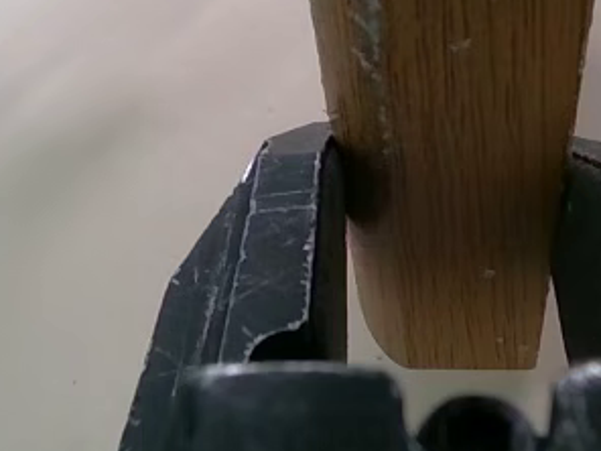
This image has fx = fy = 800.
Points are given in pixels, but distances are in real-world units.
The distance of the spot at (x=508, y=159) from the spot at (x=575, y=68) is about 1.3cm.
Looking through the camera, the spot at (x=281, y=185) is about 8.2cm away.
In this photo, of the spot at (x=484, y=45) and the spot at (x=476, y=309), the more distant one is the spot at (x=476, y=309).
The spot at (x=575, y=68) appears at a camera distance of 7.6cm.
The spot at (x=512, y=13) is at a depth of 7.1cm.
